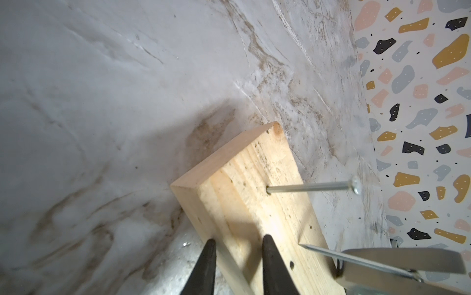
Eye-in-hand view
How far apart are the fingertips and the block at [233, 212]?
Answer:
2.6 cm
